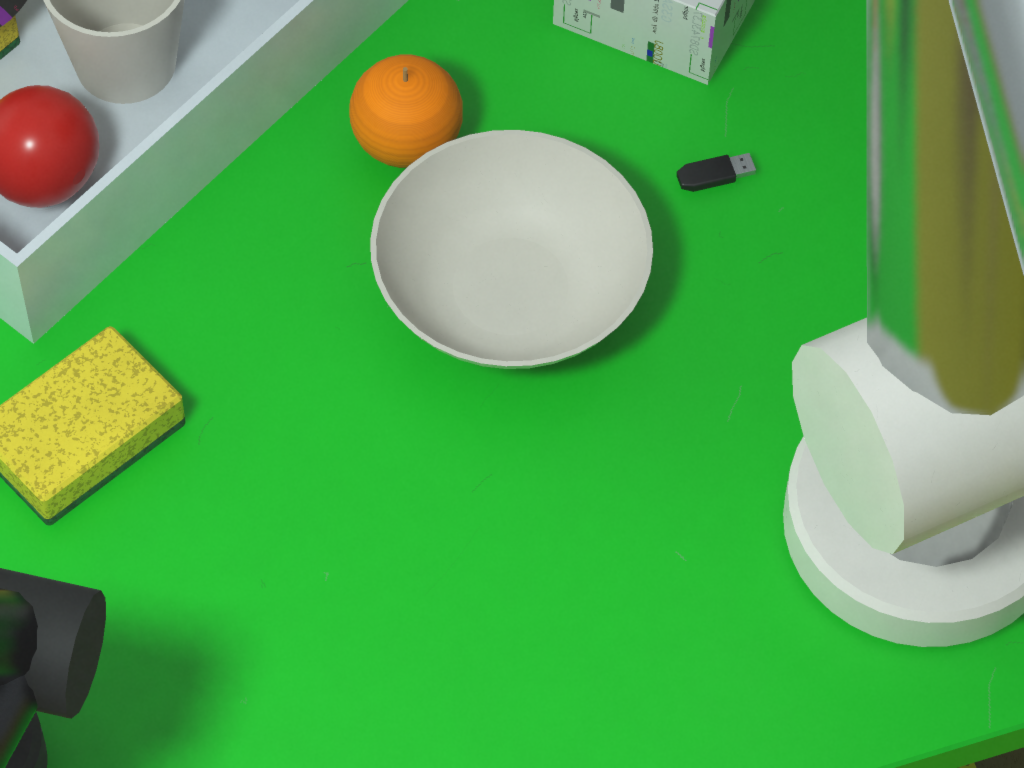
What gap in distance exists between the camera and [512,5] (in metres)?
1.810

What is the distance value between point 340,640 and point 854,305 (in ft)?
1.108

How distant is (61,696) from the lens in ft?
4.547

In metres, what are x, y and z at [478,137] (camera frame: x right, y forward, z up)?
(-0.018, 1.709, 0.132)

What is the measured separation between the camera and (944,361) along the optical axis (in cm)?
145.3

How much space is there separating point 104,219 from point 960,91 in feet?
1.735

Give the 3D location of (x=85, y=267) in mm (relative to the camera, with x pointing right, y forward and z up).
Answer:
(-226, 1686, 62)

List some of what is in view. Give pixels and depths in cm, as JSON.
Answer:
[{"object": "sponge", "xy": [84, 424], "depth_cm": 163.2}]

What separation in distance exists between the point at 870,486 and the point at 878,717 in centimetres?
14.0

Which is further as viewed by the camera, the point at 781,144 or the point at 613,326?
the point at 781,144

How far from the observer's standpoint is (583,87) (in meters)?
1.782

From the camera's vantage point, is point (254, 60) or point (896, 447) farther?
point (254, 60)

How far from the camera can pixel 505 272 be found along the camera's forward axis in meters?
1.713

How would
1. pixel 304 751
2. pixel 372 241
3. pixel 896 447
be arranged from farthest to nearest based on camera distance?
pixel 372 241 > pixel 304 751 > pixel 896 447

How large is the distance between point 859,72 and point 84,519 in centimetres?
50.6

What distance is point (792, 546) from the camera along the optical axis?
5.308 feet

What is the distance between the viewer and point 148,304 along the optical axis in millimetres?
1703

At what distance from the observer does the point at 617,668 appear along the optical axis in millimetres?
1597
